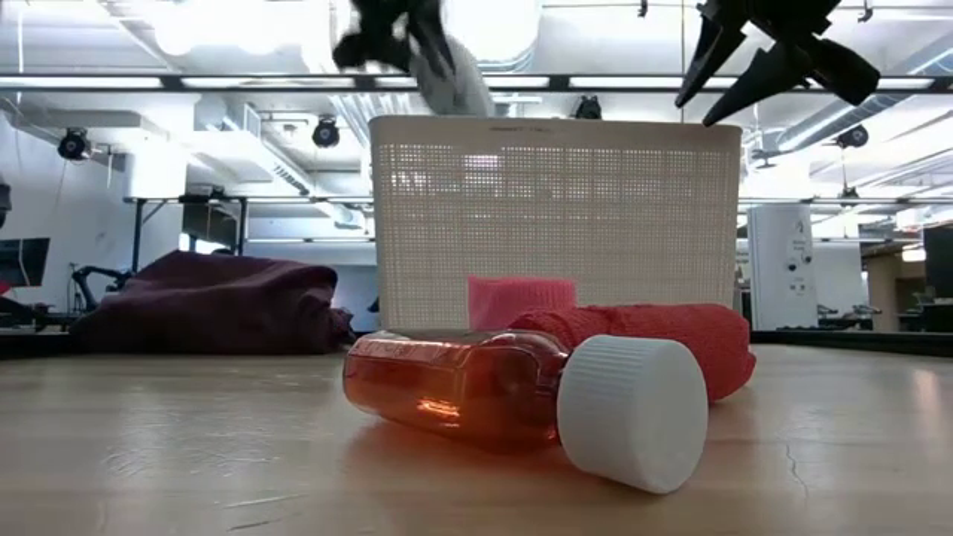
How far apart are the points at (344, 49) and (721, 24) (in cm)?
39.1
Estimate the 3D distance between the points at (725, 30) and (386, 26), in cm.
35.5
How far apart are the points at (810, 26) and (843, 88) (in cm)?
5.8
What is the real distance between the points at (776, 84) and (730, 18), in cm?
6.5
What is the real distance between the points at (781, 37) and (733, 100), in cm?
5.3
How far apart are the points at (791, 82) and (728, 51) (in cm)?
5.6
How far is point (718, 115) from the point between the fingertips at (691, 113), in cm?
2.1
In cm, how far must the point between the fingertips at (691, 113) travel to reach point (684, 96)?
2.4
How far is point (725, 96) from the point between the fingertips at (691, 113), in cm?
3.0
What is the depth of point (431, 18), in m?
0.52
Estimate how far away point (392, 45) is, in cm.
54.3
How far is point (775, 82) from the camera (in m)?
0.38
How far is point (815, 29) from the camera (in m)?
0.35
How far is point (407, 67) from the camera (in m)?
0.55
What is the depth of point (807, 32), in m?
0.36
